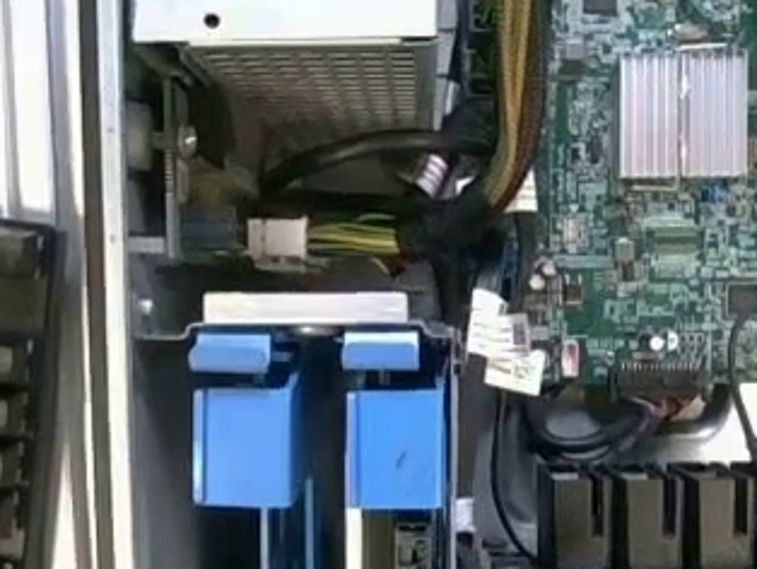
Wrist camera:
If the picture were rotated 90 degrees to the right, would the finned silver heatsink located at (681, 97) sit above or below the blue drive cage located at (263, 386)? below
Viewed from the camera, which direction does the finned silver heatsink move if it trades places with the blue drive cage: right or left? left
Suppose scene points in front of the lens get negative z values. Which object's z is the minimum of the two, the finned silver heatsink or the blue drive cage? the finned silver heatsink
